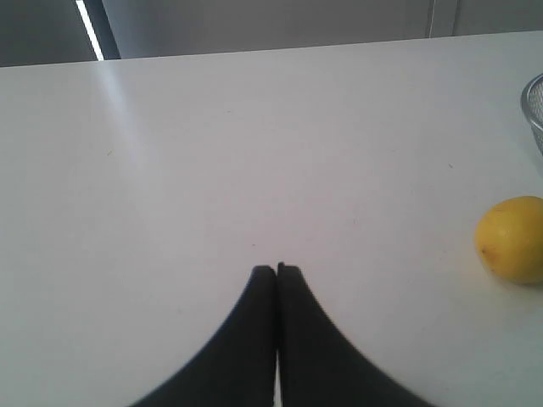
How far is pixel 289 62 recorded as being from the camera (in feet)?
2.163

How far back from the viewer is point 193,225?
1.186 feet

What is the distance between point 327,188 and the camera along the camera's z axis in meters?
0.388

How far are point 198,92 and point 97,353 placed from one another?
405 millimetres

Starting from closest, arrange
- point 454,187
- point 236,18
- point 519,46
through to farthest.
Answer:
point 454,187 < point 519,46 < point 236,18

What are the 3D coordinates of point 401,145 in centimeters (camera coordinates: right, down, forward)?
(13.8, -4.1, 43.8)

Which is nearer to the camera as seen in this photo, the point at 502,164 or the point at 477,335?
the point at 477,335

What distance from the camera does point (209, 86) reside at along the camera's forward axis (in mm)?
610

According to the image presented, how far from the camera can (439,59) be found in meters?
0.616

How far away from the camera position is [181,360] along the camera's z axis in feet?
0.852

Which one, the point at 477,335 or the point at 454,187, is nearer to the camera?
the point at 477,335

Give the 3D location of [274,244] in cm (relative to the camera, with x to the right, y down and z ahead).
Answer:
(0.4, 4.8, 33.4)

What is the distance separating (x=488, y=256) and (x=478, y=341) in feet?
0.189

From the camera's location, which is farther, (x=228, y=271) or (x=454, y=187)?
(x=454, y=187)

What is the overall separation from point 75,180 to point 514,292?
40.2cm

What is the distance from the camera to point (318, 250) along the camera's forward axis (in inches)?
12.80

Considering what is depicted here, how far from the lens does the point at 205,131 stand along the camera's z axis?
1.632 ft

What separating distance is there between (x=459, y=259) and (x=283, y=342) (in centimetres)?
26.2

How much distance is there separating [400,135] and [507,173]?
112 mm

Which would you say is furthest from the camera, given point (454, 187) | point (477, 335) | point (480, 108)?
point (480, 108)

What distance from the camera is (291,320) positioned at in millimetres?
86

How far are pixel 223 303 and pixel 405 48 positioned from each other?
0.537 metres

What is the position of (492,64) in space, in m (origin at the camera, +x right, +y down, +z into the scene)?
(0.309, -0.168, 0.586)
